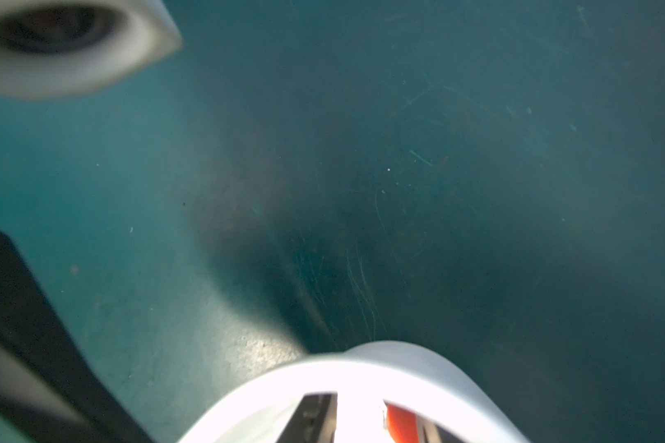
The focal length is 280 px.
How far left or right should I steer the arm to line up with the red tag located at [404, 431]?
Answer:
0.7 cm to the right.
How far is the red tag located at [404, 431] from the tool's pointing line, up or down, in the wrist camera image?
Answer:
1.2 cm down.
